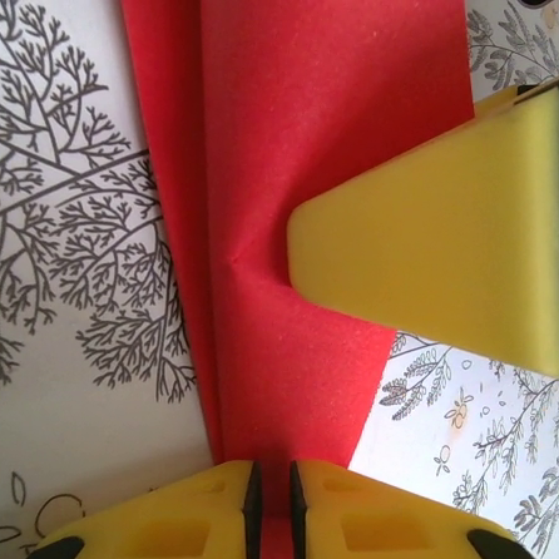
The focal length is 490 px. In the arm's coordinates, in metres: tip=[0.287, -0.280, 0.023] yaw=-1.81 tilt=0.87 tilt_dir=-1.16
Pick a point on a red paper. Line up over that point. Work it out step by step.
Red paper: at (318, 90)
Where the gripper would land: (273, 479)
Error right in the picture: about -0.008 m (as if seen from straight overhead; perspective puts the point's pixel right of the landing spot)
Error up in the picture: about 0.067 m
Picture right, in the arm's axes = (cos(yaw), sin(yaw)) = (cos(-1.81), sin(-1.81)) = (-0.237, -0.972)
Picture up, in the arm's axes = (-sin(yaw), cos(yaw)) = (0.972, -0.237)
Move = error right * picture right + error up * picture up = -0.008 * (-0.237, -0.972) + 0.067 * (0.972, -0.237) = (0.067, -0.008) m
Target = tip + move = (0.287, -0.280) + (0.067, -0.008) = (0.354, -0.288) m
Distance to move = sqrt(0.067^2 + (-0.008)^2) = 0.067 m
Lined up before moving (within 0.02 m)? 0.067 >= 0.02, so no
